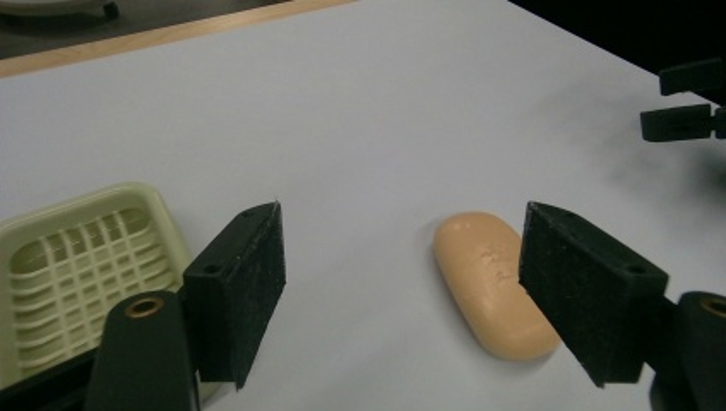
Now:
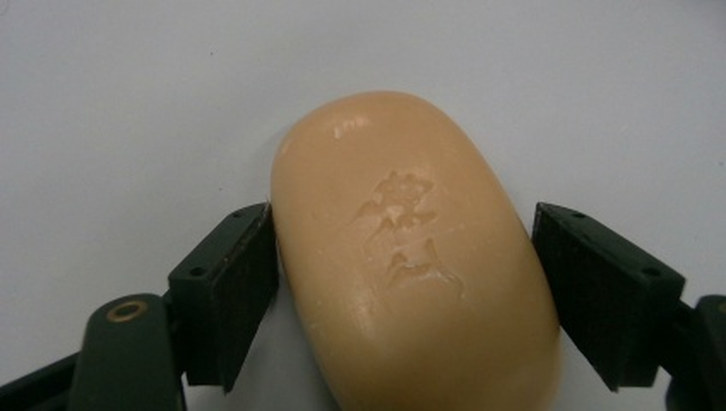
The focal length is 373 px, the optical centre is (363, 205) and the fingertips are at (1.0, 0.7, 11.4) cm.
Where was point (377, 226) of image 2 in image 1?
[489, 261]
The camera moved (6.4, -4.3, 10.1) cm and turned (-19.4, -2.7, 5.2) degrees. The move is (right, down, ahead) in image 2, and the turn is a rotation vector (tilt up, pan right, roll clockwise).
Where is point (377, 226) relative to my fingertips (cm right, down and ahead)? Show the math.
In image 1: (489, 261)
Lens distortion: small
Without the rotation = (489, 261) rotated by (19.4, 2.7, -5.2) degrees = (510, 120)
Shift in x = 510 − 377 = 133 px
Pixels from centre = 510 − 363 = 147 px
Depth = (focal length × move right − pixels from centre × move ahead) / shift = (373 × 6.4 − 147 × 10.1) / 133 = (2387.2 − 1484.7) / 133 = 902.5 / 133 = 6.8 cm
Right of the camera = (x − centre x) × depth / focal length = (377 − 363) × 6.8 / 373 = 0.3 cm
Down from the camera = (y − centre y) × depth / focal length = (226 − 205) × 6.8 / 373 = 0.4 cm
Offset = (right, down, depth) − fingertips = (0.3, 0.4, 6.8) − (1.0, 0.7, 11.4) = (-0.7, -0.3, -4.6) cm
Is that point where the fingertips would close? maybe
